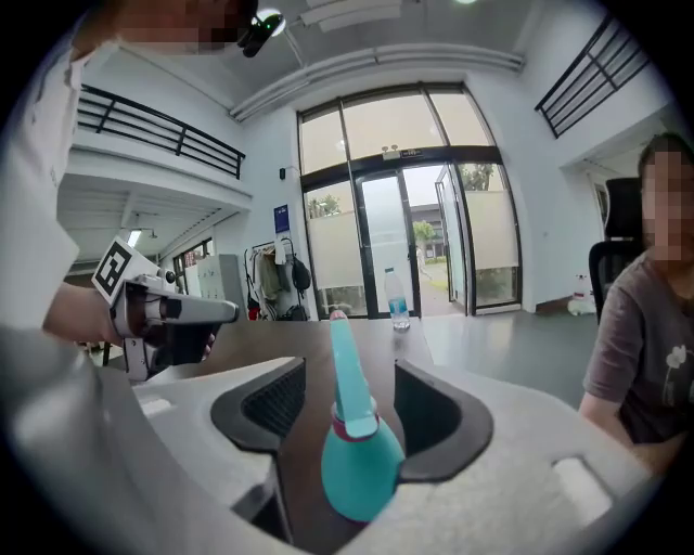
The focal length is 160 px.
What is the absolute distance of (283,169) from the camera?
2.29m

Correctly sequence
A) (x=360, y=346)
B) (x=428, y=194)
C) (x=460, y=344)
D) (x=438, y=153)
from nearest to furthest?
(x=360, y=346), (x=460, y=344), (x=438, y=153), (x=428, y=194)

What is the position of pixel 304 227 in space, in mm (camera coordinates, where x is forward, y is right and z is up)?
(2590, -766, 898)

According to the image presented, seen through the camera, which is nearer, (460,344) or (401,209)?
(460,344)

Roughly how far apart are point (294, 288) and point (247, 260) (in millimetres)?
953

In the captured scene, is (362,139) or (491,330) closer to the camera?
(491,330)

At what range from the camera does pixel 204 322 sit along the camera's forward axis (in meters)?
0.15

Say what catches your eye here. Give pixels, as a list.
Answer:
- bulb [352, 456]

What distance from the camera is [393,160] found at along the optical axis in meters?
2.13

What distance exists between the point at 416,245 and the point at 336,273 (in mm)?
1340

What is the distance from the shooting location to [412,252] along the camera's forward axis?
2323 mm

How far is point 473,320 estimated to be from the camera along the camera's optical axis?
201.7 cm

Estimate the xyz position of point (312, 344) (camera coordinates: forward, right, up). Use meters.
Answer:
(0.530, -0.128, -0.214)

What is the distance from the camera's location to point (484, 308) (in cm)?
210.6

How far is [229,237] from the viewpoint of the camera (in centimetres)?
282.8

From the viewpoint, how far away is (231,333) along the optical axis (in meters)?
0.69

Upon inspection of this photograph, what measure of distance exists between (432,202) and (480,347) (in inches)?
88.29

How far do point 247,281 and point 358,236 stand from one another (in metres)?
1.98
